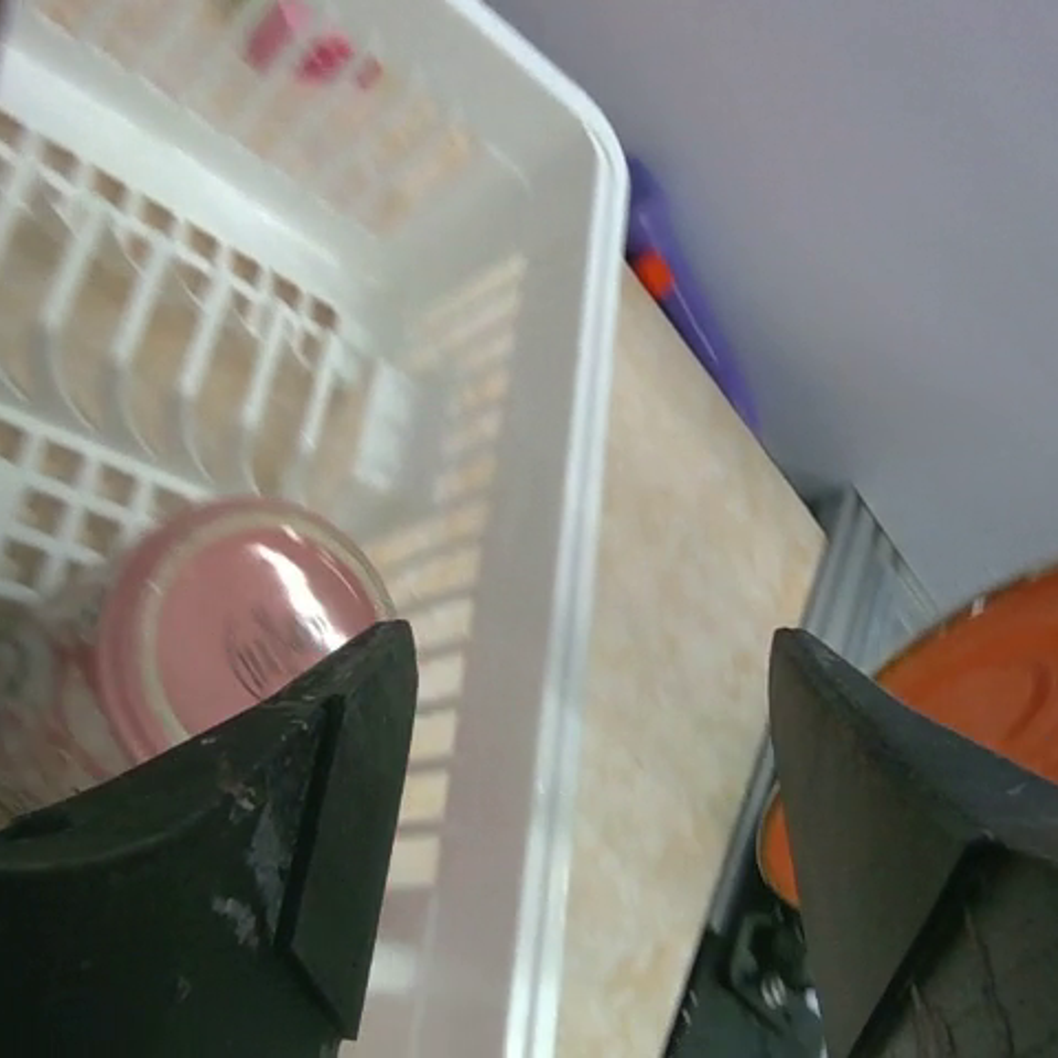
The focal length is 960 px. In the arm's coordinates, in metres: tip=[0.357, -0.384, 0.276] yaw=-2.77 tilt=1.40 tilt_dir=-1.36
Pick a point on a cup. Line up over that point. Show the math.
Cup: pixel (219, 629)
Where the gripper would land: (81, 838)
Gap right in the image ≈ -0.011 m (measured in the arm's xy plane; from this camera angle, the point appears right of the landing spot)
Gap up in the image ≈ 0.037 m
Image right, in the arm's axes = (cos(yaw), sin(yaw)) = (cos(-2.77), sin(-2.77)) = (-0.932, -0.363)
Image up, in the arm's axes = (-sin(yaw), cos(yaw)) = (0.363, -0.932)
Move = gap right · image right + gap up · image up = -0.011 · (-0.932, -0.363) + 0.037 · (0.363, -0.932) = (0.024, -0.030) m
New position = tip + move = (0.357, -0.384) + (0.024, -0.030) = (0.381, -0.414) m
Length of the move = √(0.024² + (-0.030)²) = 0.038 m
Lined up to begin with (within 0.02 m)? 0.038 ≥ 0.02, so no
